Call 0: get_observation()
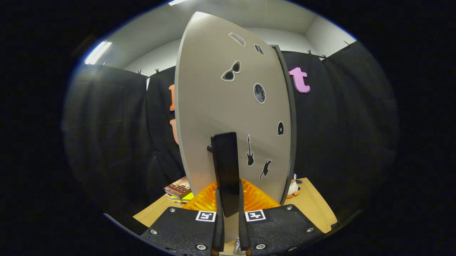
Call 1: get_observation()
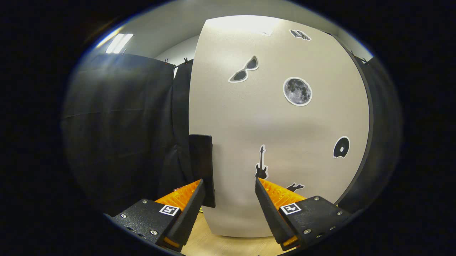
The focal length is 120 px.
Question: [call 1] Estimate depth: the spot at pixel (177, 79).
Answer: I'd estimate 36.1 in.

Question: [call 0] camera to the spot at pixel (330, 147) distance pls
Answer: Somewhere near 28.2 in.

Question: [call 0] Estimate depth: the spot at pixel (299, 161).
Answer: It's roughly 31.2 in from the lens.

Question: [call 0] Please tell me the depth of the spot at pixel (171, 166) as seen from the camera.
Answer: Depth: 32.9 in.

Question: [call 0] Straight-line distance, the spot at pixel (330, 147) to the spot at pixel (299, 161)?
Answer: It's about 13.1 in.

